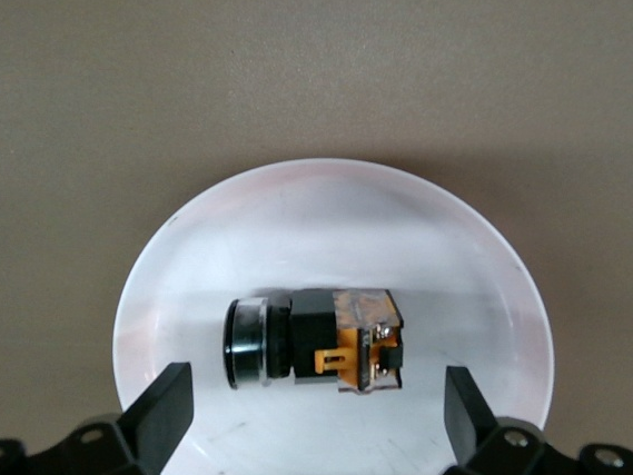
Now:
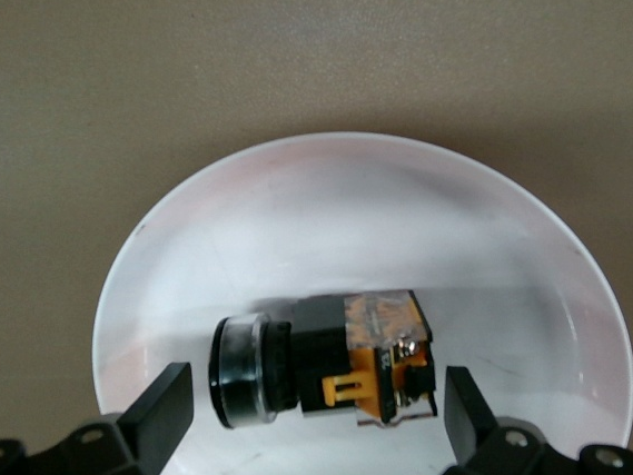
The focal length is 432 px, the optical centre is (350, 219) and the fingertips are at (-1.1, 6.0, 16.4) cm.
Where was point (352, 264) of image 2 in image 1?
[340, 265]
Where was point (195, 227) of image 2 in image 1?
[213, 222]
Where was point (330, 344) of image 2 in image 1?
[323, 324]
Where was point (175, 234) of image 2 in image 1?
[197, 227]
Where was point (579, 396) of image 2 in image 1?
[512, 384]
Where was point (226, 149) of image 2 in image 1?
[247, 162]
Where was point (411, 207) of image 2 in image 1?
[393, 223]
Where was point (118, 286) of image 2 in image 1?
[143, 269]
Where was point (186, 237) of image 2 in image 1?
[206, 231]
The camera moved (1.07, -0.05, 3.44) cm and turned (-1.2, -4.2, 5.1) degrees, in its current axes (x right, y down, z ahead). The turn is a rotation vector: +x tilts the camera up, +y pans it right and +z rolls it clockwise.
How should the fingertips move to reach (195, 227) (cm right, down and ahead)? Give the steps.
In image 1: (213, 222)
Lens distortion: small
With the camera's turn undone = (213, 222) rotated by (1.2, 4.2, -5.1) degrees = (247, 224)
Shift in x = 247 - 195 = 52 px
Pixels from centre = 247 - 350 = -103 px
Depth = (focal length * move right - pixels from centre * move ahead) / shift = (432 * 1.07 - (-103) * 3.44) / 52 = (462.24 - (-354.32)) / 52 = 816.56 / 52 = 15.7 cm
Right of the camera = (x - centre x) * depth / focal length = (195 - 350) * 15.7 / 432 = -5.6 cm
Down from the camera = (y - centre y) * depth / focal length = (227 - 219) * 15.7 / 432 = 0.3 cm
From the fingertips = (right, down, depth) - fingertips = (-5.6, 0.3, 15.7) - (-1.1, 6.0, 16.4) = (-4.5, -5.7, -0.7) cm
Between the fingers? no
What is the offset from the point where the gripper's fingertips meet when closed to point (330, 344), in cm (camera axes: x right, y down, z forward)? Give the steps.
In image 1: (323, 324)
Lens distortion: small
With the camera's turn undone = (323, 324) rotated by (1.2, 4.2, -5.1) degrees = (364, 315)
Shift in x = 364 - 330 = 34 px
Pixels from centre = 364 - 350 = 14 px
Depth = (focal length * move right - pixels from centre * move ahead) / shift = (432 * 1.07 - 14 * 3.44) / 34 = (462.24 - 48.16) / 34 = 414.08 / 34 = 12.2 cm
Right of the camera = (x - centre x) * depth / focal length = (330 - 350) * 12.2 / 432 = -0.6 cm
Down from the camera = (y - centre y) * depth / focal length = (344 - 219) * 12.2 / 432 = 3.5 cm
From the fingertips = (right, down, depth) - fingertips = (-0.6, 3.5, 12.2) - (-1.1, 6.0, 16.4) = (0.5, -2.5, -4.2) cm
Between the fingers? no
